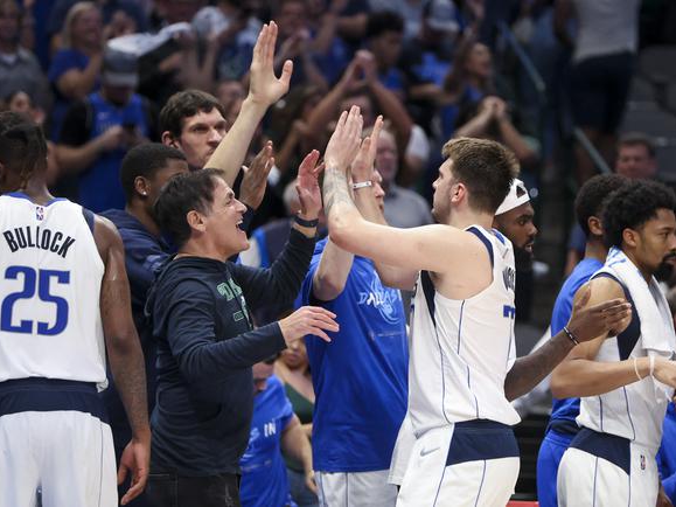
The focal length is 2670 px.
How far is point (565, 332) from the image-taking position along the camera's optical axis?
34.5 ft

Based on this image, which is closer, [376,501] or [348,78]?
[376,501]

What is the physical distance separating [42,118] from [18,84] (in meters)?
1.27

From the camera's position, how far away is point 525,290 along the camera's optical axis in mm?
21342

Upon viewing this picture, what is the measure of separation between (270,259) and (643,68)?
13.0 meters

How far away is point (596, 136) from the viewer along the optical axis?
24.3m

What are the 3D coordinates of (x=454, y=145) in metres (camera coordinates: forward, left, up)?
(10.16, -0.44, 0.41)

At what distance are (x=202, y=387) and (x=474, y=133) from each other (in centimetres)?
1166

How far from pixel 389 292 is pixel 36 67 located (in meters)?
10.1

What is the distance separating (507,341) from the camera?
391 inches

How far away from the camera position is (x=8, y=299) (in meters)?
9.77

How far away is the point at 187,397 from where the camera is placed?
33.8 ft

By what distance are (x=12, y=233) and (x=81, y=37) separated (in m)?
12.4

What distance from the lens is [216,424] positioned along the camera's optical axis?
10.3 metres

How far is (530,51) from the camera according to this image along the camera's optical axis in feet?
87.4

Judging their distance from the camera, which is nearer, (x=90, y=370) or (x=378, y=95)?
(x=90, y=370)

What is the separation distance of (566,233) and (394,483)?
13.4 meters

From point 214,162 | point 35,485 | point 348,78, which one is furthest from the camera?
point 348,78

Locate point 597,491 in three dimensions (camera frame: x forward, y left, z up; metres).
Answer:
(10.94, -1.06, -0.97)

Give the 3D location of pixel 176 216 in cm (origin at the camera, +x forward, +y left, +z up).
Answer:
(1063, 64, 15)

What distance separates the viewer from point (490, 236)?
9.86 m

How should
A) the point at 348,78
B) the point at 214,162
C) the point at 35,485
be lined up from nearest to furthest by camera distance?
1. the point at 35,485
2. the point at 214,162
3. the point at 348,78

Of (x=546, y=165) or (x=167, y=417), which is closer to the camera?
(x=167, y=417)
